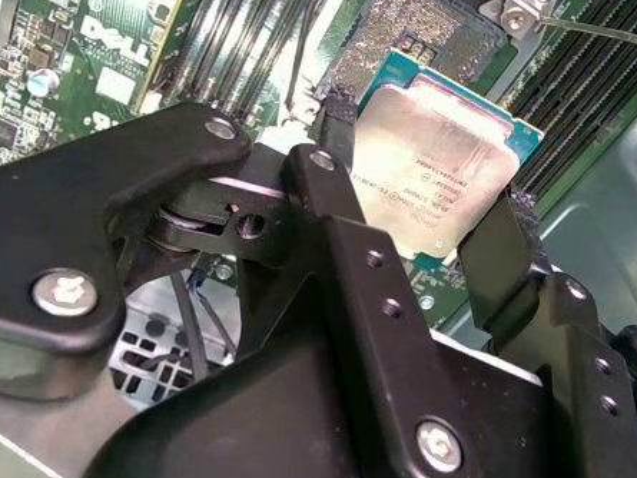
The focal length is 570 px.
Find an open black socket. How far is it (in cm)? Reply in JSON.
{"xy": [424, 26], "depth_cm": 20.7}
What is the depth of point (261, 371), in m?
0.07
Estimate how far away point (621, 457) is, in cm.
7.6
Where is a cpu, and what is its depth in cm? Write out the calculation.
Location: (435, 168)
Endpoints: (356, 124), (491, 204)
Size in pixels = √((491 − 356)² + (204 − 124)²) = 157 px
True size ≈ 4.1 cm
Distance from the camera = focal length × true size ÷ size in pixels = 570 × 4.1 ÷ 157 = 14.9 cm
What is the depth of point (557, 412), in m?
0.08
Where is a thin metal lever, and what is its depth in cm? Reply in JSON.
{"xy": [623, 35], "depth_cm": 15.9}
